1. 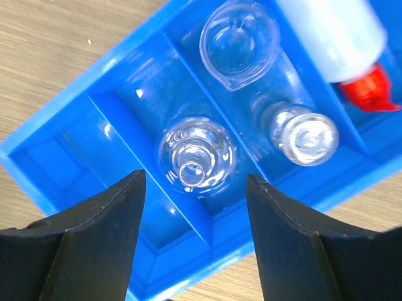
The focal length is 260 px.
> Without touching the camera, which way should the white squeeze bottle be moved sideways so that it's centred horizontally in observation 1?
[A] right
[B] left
[B] left
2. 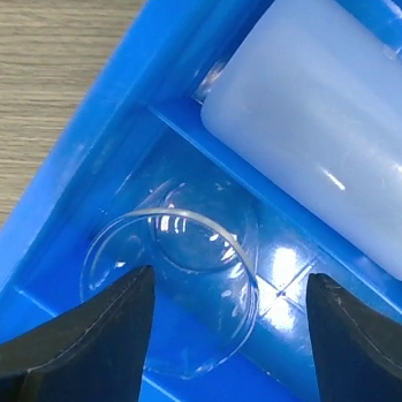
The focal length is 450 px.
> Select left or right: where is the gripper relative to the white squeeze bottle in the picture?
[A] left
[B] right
[A] left
